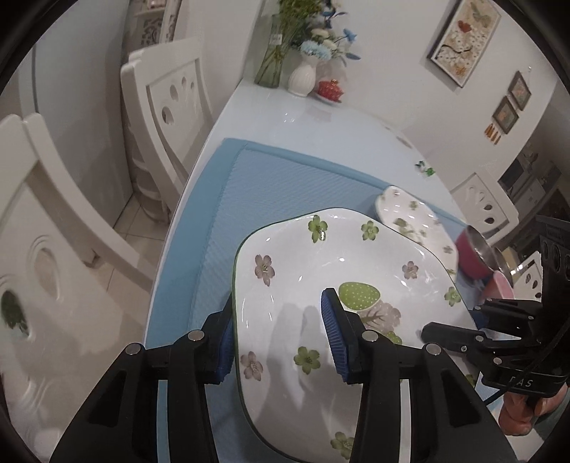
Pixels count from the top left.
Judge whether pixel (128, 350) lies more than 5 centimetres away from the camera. Yes
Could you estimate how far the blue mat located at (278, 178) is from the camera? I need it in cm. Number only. 30.5
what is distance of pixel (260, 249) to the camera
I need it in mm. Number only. 130
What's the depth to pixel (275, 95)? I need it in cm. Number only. 59.5
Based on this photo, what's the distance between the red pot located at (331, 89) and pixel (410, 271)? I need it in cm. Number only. 75.4
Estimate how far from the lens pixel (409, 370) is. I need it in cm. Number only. 6.1
